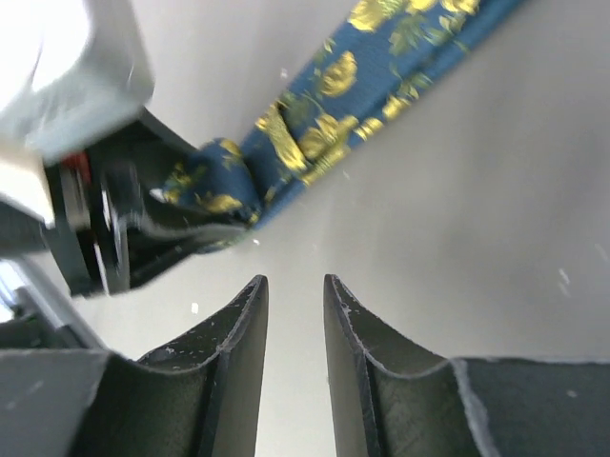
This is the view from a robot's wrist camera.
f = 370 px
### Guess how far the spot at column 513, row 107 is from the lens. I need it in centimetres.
It's about 15.1 centimetres away.

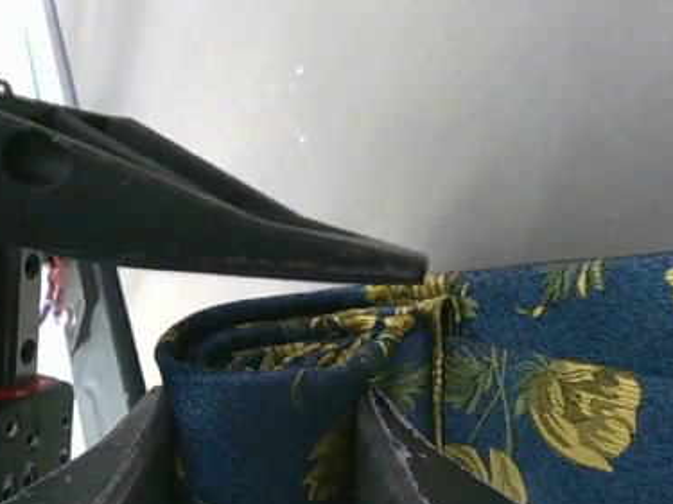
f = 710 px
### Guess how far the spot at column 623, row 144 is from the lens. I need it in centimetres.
It's about 12.4 centimetres away.

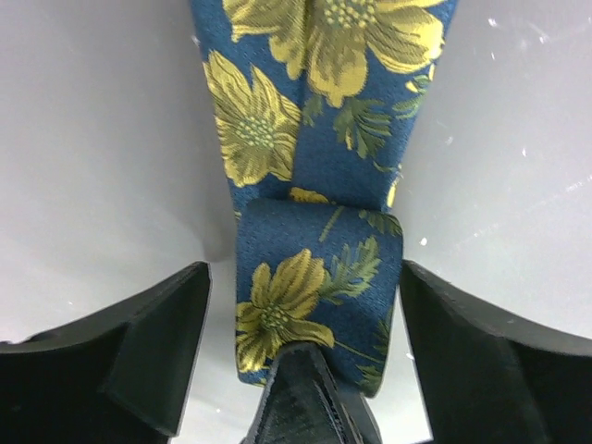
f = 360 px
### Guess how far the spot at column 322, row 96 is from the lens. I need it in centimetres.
It's about 9.5 centimetres away.

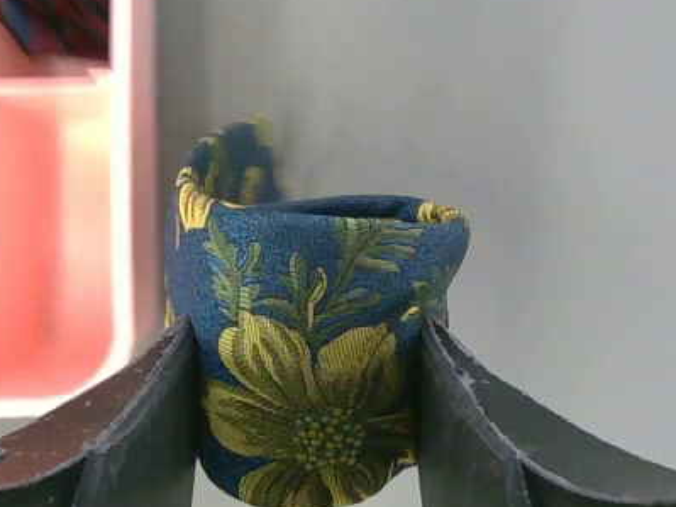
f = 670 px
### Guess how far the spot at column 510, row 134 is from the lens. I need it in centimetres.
It's about 32.0 centimetres away.

